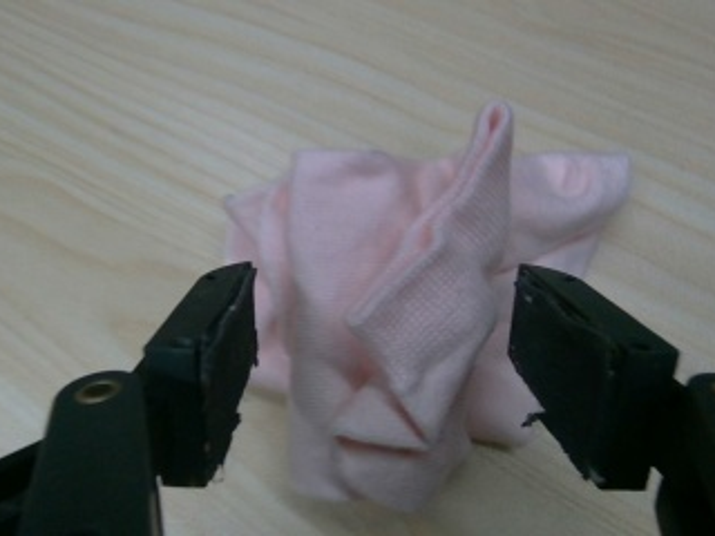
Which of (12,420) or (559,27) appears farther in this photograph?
(559,27)

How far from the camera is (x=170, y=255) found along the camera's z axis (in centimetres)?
14.9

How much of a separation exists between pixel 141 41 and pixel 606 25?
6.60 inches

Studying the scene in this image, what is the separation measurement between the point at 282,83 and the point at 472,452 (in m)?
0.133

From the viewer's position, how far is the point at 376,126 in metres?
0.162

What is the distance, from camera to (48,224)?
15.5 centimetres

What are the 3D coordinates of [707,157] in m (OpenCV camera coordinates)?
(0.109, -0.034, 0.154)

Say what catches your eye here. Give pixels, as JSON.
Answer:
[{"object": "crumpled pink cloth", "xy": [405, 324]}]

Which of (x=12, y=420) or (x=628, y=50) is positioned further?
(x=628, y=50)

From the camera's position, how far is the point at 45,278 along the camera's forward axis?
148mm

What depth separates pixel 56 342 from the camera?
0.463 feet

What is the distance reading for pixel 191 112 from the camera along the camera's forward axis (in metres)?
0.166

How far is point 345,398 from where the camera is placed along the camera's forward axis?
0.095 m

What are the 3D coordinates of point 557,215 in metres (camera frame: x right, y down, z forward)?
(0.057, -0.015, 0.139)

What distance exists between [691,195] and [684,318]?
39 mm

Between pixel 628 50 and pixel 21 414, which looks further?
pixel 628 50

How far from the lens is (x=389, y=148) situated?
159 mm
